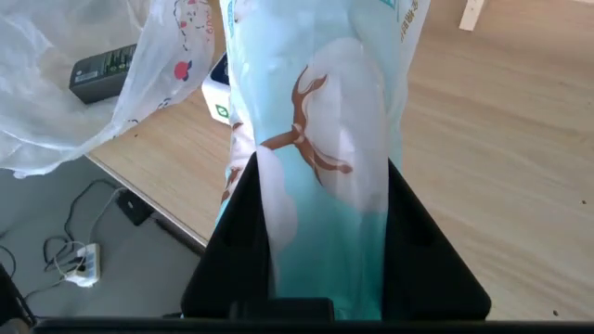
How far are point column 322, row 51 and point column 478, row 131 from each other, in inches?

11.7

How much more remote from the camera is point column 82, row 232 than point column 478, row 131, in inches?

49.0

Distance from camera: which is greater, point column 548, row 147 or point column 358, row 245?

point column 548, row 147

